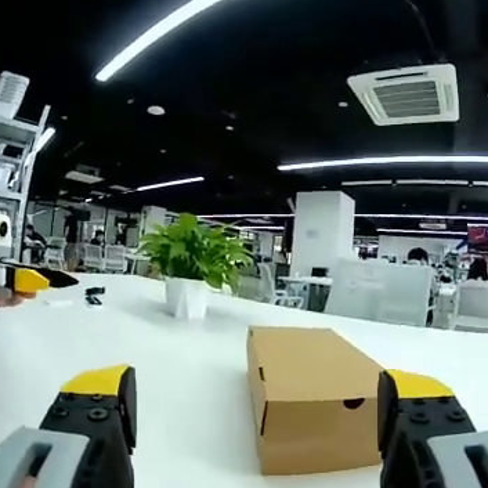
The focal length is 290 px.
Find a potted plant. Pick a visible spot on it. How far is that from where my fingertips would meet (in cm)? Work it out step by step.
Where the fingertips would meet: pixel (271, 360), depth ≈ 12.8 cm
Potted plant: pixel (194, 256), depth ≈ 85.9 cm
Forward = object depth - fingertip depth = 85.9 - 12.8 = 73.1 cm
Right of the fingertips ≈ -16.8 cm
Down from the fingertips ≈ -1.1 cm
Total distance = √(forward² + right² + down²) = √(73.1² + (-16.8)² + (-1.1)²) = 75.0 cm
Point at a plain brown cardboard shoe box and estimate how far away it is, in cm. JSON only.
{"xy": [311, 380], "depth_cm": 26.7}
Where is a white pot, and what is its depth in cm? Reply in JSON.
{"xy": [185, 295], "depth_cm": 88.5}
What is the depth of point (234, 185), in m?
5.492
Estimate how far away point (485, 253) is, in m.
2.501
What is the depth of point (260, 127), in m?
3.508
